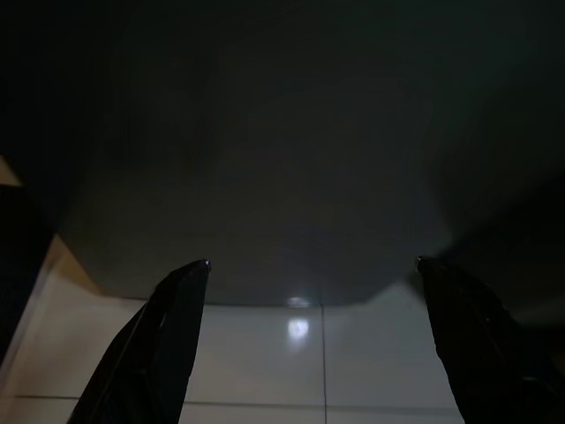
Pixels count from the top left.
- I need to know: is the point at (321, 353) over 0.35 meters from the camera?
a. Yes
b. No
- a. Yes
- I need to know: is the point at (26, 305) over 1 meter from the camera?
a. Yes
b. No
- b. No
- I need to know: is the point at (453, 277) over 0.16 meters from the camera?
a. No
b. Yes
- a. No
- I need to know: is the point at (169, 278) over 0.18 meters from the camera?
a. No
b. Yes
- a. No
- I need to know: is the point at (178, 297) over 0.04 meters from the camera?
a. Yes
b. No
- a. Yes
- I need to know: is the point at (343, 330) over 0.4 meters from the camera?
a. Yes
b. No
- a. Yes
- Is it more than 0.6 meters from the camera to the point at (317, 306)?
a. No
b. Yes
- b. Yes
